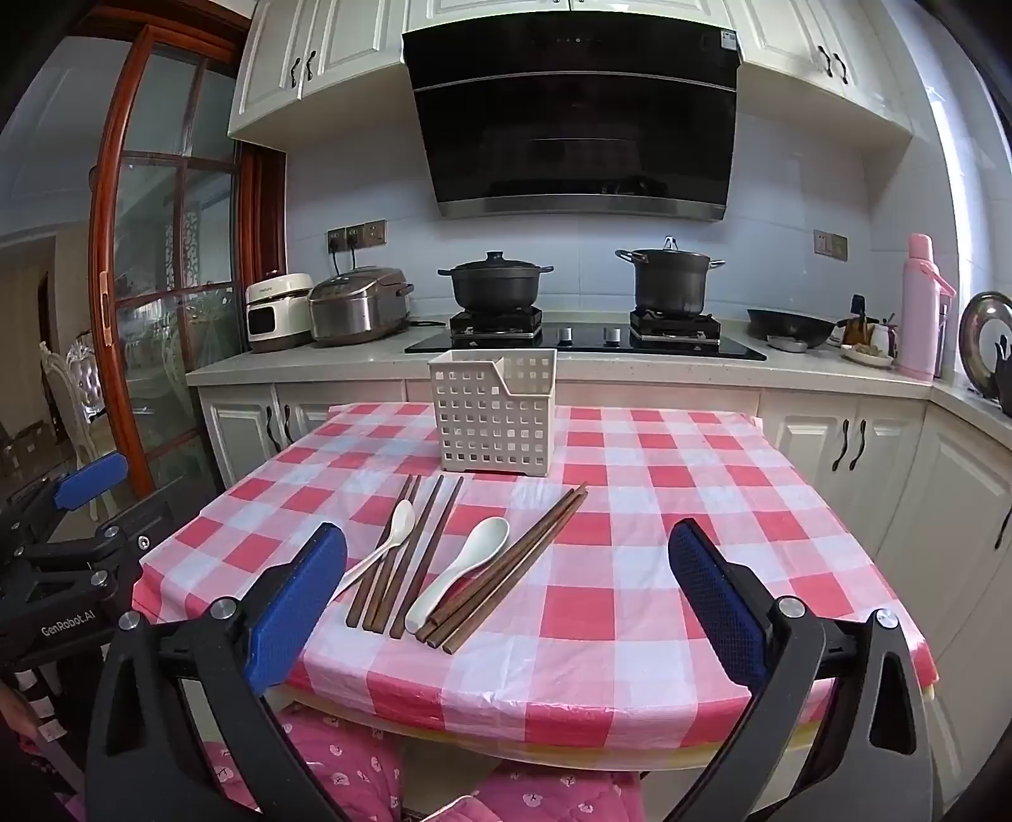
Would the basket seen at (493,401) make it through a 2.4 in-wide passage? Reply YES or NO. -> NO.
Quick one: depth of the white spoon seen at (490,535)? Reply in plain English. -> From where the picture was taken, the white spoon seen at (490,535) is about 36 cm away.
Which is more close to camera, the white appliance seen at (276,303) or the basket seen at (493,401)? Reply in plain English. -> Between the white appliance seen at (276,303) and the basket seen at (493,401), the lens is nearest to the basket.
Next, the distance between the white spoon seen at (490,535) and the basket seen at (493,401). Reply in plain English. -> The vector from the white spoon seen at (490,535) to the basket seen at (493,401) has a length of 17 cm.
